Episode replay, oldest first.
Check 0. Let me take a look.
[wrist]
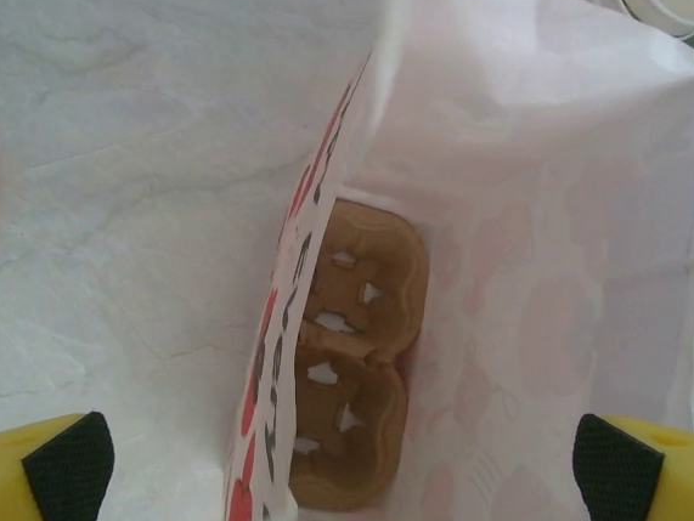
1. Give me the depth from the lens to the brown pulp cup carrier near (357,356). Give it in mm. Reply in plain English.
Its depth is about 352mm.
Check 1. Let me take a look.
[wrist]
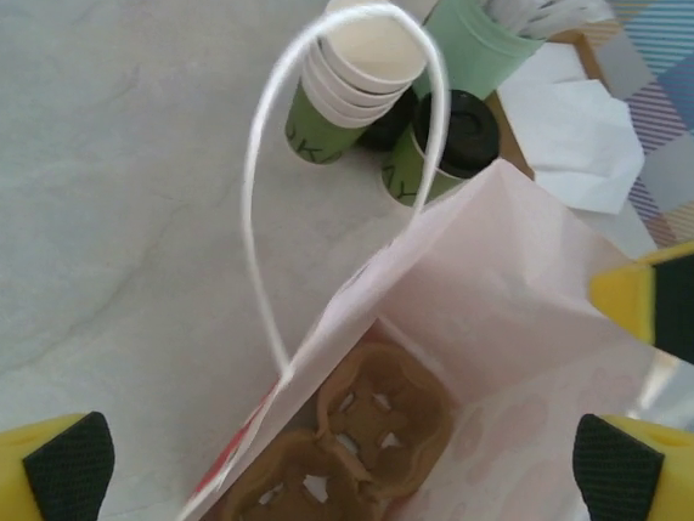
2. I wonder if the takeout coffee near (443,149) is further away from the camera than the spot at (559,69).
Nope
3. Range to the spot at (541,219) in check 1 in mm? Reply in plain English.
237mm or so.
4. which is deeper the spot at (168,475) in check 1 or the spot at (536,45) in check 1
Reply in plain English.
It would be the spot at (536,45) in check 1.
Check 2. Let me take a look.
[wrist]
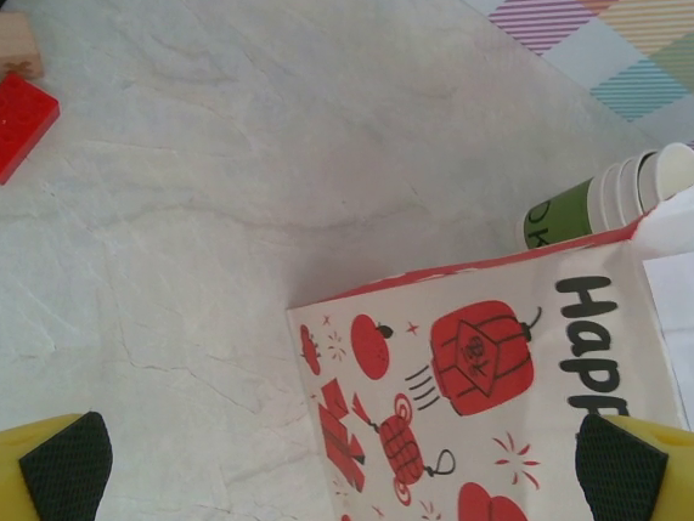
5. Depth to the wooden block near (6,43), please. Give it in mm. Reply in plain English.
Looks like 290mm.
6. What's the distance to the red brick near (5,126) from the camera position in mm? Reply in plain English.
291mm.
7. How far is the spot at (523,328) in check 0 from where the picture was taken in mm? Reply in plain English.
Its depth is about 230mm.
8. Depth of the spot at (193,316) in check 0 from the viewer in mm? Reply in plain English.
Roughly 344mm from the viewpoint.
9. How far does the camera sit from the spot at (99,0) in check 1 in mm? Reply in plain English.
It's roughly 459mm from the lens.
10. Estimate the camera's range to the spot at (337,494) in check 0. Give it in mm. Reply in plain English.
About 322mm.
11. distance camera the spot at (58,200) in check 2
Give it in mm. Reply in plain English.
It's roughly 314mm from the lens.
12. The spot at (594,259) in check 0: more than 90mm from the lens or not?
Yep
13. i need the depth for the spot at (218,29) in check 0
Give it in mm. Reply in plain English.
The depth is 380mm.
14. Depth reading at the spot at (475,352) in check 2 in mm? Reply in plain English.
About 207mm from the camera.
